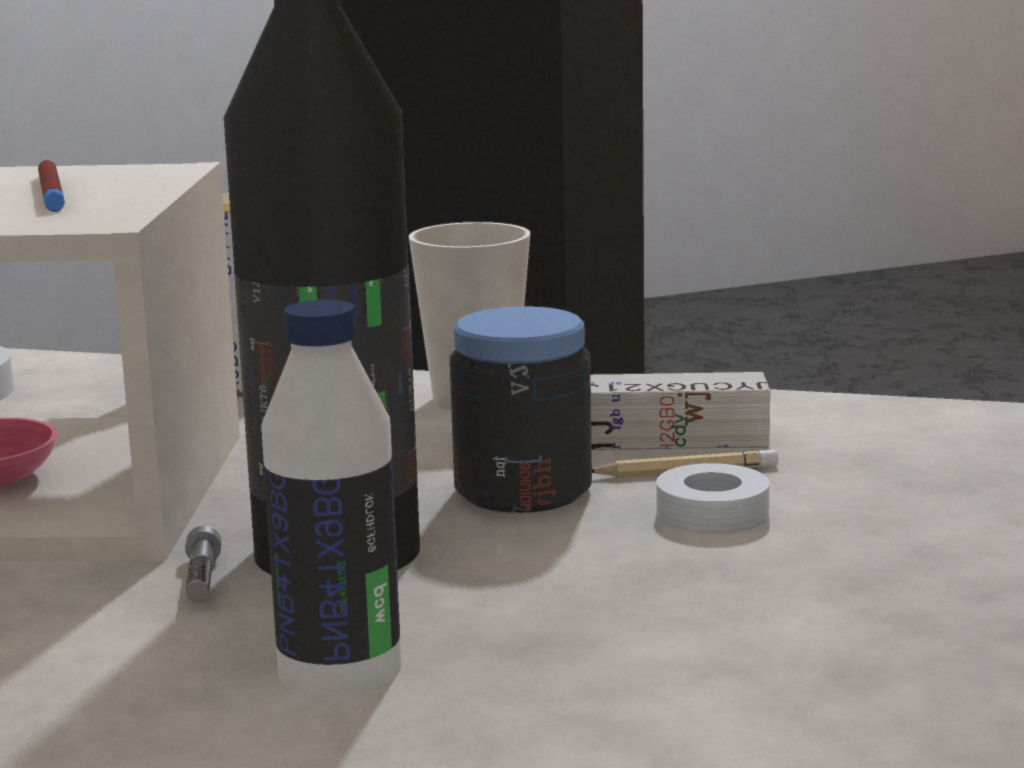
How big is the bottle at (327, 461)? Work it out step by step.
True size ~ 17.4 cm
Endpoints: (317, 300), (342, 694)
Size in the image = sqrt((342 - 317)**2 + (694 - 300)**2) = 395 px
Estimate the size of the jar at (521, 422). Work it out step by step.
True size ~ 11.9 cm
Endpoints: (517, 307), (525, 512)
Size in the image = sqrt((525 - 517)**2 + (512 - 307)**2) = 205 px
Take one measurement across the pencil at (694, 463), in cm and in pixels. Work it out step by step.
True size ~ 11.1 cm
Endpoints: (592, 471), (777, 457)
Size in the image = sqrt((777 - 592)**2 + (471 - 457)**2) = 186 px
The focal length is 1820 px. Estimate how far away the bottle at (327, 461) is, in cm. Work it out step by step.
Distance from the camera = focal length * true size / size in the image = 1820 * 17.4 / 395 = 80.2 cm
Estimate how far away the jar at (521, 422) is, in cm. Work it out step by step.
Distance from the camera = focal length * true size / size in the image = 1820 * 11.9 / 205 = 105.6 cm
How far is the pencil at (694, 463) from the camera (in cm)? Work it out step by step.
Distance from the camera = focal length * true size / size in the image = 1820 * 11.1 / 186 = 108.6 cm
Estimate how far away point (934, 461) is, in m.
1.083
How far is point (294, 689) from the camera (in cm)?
81.0
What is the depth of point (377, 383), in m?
0.907
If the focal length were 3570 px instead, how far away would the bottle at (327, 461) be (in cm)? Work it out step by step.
Distance from the camera = focal length * true size / size in the image = 3570 * 17.4 / 395 = 157.3 cm
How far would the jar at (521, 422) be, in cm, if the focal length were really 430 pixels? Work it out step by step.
Distance from the camera = focal length * true size / size in the image = 430 * 11.9 / 205 = 25.0 cm
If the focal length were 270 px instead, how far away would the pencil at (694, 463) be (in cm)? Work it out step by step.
Distance from the camera = focal length * true size / size in the image = 270 * 11.1 / 186 = 16.1 cm
